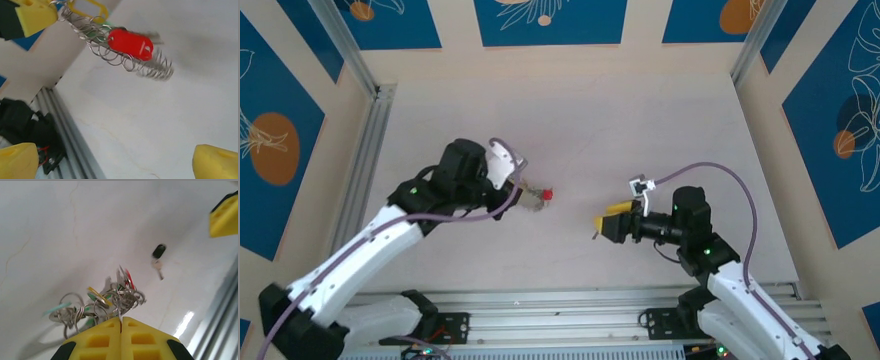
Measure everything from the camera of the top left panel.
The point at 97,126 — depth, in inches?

16.4 inches

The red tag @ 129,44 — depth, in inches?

7.9 inches

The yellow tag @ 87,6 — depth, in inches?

29.8 inches

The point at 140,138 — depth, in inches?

12.8 inches

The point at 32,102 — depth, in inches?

30.4 inches

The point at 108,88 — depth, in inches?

18.2 inches

